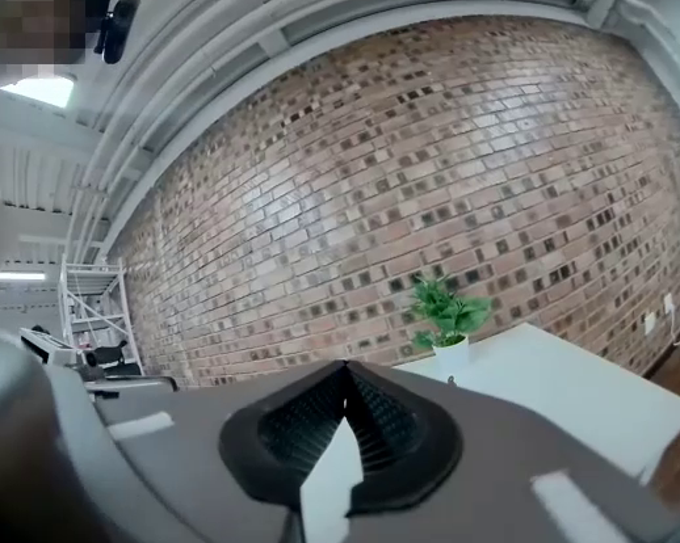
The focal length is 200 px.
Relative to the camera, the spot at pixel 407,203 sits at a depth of 66.5 cm.
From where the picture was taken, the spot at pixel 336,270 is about 74.8 cm away.
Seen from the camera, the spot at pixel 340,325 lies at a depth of 74.8 cm.
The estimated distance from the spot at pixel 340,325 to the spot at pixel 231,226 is 71.3 cm.
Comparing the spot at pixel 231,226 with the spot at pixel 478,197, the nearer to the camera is the spot at pixel 478,197.
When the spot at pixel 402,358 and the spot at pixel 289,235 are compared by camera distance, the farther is the spot at pixel 289,235.
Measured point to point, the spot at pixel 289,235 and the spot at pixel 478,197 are 74.6 cm apart.
